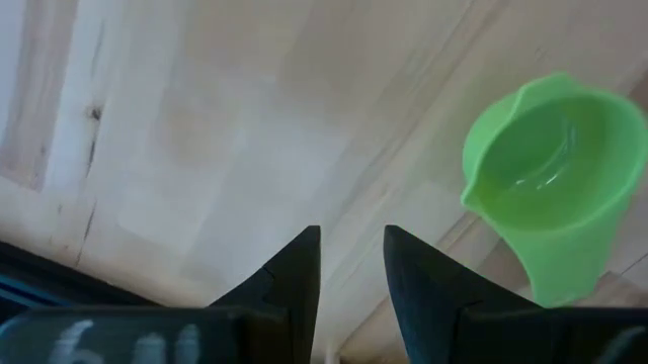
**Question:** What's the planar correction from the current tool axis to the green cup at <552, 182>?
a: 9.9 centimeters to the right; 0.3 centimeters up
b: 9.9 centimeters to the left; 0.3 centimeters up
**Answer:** a

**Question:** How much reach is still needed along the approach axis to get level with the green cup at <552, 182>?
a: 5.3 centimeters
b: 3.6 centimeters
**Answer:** a

